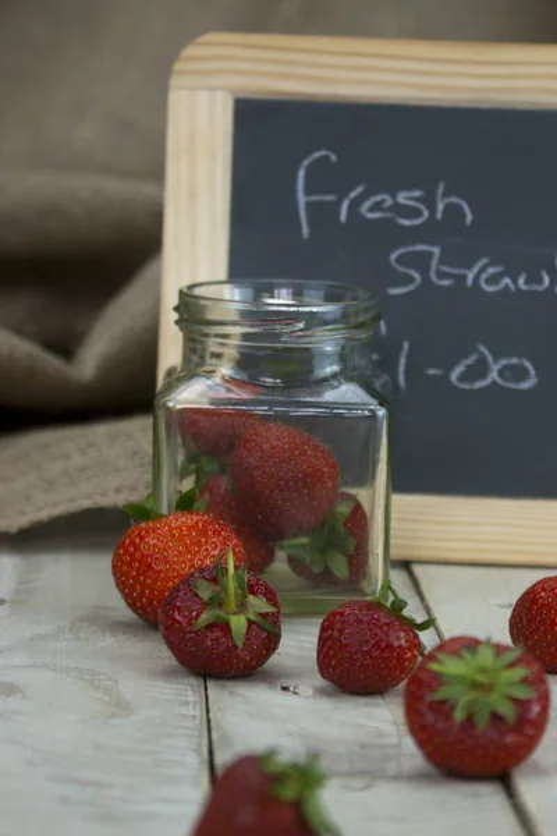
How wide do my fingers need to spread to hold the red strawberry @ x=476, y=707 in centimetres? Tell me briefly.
Something like 3.3cm.
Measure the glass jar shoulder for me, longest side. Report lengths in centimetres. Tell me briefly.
I'd say 6.4cm.
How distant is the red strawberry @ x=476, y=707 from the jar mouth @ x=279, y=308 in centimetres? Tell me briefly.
Roughly 16.0cm.
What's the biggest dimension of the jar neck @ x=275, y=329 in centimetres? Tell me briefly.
5.6cm end to end.
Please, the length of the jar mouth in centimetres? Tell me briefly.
5.9cm end to end.
